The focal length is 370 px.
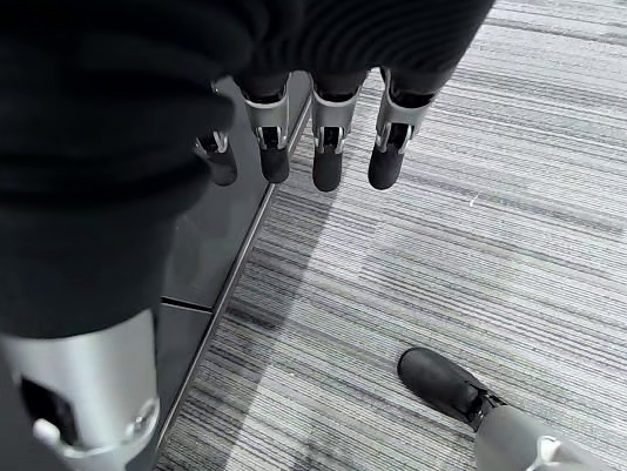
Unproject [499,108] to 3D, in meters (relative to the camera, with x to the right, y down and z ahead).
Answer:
(0.298, -0.202, 0.634)

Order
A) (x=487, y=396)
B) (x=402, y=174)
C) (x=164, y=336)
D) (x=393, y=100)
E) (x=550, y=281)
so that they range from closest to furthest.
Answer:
(x=393, y=100)
(x=164, y=336)
(x=487, y=396)
(x=550, y=281)
(x=402, y=174)

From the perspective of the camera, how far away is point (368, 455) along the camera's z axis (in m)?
0.499

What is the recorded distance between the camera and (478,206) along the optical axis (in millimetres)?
587

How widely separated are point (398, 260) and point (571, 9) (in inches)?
20.24

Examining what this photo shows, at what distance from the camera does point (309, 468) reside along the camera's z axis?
1.653 ft

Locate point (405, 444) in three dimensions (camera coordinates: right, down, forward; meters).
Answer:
(0.126, 0.286, 0.496)

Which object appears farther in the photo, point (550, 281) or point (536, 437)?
point (550, 281)

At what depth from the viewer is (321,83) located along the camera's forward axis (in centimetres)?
13.2

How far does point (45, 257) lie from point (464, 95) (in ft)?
2.312

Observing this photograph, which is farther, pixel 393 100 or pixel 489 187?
pixel 489 187

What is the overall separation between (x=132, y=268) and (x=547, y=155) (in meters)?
0.670

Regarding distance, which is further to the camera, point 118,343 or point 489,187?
point 489,187

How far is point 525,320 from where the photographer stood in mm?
526

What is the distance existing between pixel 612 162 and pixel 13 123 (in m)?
0.719

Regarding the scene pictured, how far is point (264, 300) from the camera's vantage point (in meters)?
0.593

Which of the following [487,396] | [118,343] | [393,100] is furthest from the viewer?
[487,396]

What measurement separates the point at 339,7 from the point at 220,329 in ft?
1.896

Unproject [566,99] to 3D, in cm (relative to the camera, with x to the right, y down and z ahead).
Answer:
(39.4, -21.0, 62.1)

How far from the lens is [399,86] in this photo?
0.101m

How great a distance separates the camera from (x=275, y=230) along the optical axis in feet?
2.067

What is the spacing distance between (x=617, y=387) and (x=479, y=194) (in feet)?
1.027

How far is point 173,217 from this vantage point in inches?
2.62
